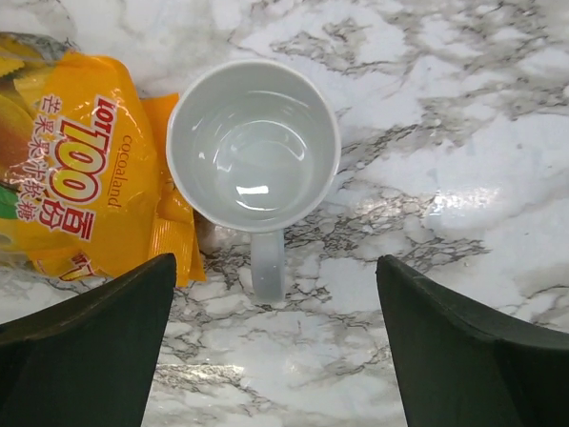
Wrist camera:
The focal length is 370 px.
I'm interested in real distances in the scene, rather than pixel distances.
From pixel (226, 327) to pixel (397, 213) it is 151 mm.
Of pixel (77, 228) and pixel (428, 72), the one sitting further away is pixel (428, 72).
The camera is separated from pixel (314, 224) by 274 mm.
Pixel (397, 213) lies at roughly 274 mm from the camera.
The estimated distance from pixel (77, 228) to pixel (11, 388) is 158 mm.
